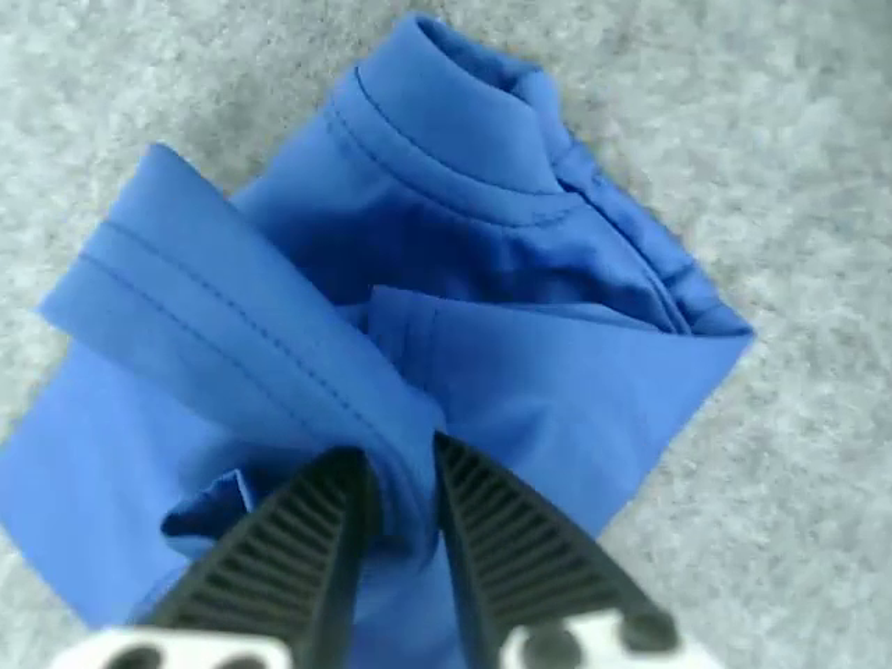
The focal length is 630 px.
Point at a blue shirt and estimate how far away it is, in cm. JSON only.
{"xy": [558, 377], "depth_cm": 14.6}
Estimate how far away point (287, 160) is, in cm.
15.4
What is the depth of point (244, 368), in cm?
10.8
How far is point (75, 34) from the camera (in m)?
0.174
